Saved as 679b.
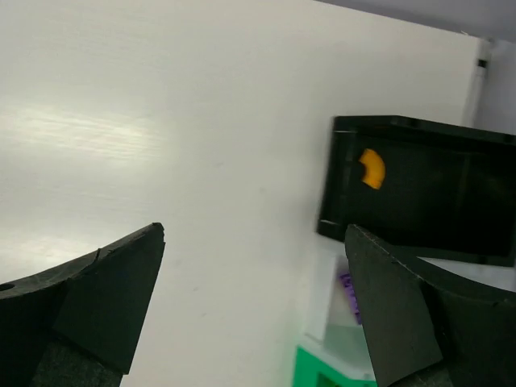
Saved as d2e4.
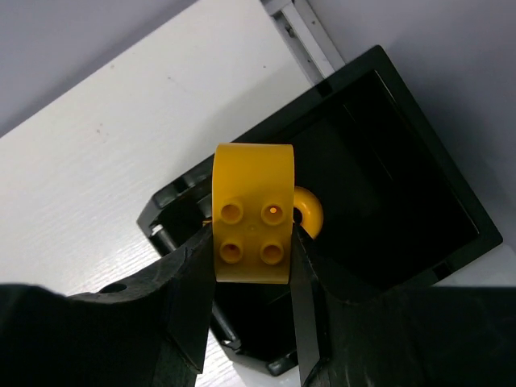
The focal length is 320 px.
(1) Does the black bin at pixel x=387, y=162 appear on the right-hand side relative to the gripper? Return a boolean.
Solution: True
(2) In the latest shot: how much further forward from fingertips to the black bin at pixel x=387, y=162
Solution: 82 mm in the pointing direction.
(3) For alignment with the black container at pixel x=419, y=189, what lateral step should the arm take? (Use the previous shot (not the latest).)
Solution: 179 mm right to line up with the black container at pixel x=419, y=189.
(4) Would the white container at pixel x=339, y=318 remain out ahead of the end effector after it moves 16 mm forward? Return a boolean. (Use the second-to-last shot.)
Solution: True
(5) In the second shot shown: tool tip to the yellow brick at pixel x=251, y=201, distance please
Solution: Close to 30 mm.
